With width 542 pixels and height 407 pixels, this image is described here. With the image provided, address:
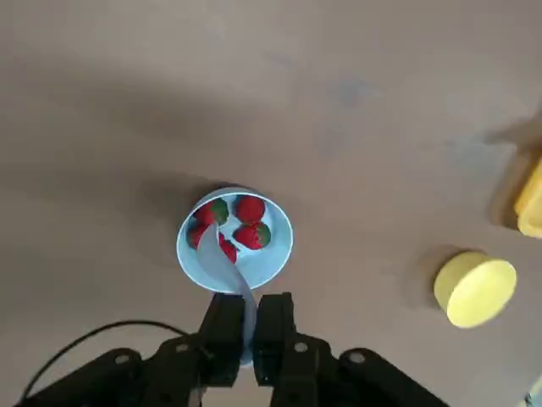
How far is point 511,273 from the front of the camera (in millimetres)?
476

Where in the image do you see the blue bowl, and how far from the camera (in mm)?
(277, 254), 366 mm

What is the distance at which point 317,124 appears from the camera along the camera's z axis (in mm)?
355

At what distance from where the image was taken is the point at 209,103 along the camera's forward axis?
32.0 cm

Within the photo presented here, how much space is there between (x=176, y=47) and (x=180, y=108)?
0.053 m

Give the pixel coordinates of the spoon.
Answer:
(220, 261)

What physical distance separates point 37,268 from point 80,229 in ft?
0.211

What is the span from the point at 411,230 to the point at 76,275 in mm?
420

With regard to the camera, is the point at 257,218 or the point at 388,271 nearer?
the point at 257,218

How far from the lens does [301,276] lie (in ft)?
1.432

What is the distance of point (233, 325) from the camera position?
0.119 meters

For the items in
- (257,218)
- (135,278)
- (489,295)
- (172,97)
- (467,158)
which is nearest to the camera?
(172,97)

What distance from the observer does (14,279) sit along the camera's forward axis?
1.125 ft

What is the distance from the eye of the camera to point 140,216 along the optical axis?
0.348 metres

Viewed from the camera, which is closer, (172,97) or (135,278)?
(172,97)

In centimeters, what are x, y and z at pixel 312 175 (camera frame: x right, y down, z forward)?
(4.4, -3.6, 37.9)

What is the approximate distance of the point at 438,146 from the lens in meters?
0.406

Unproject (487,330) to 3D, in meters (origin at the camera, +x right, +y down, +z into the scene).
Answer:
(0.395, 0.228, 0.600)

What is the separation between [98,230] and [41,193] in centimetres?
6.2
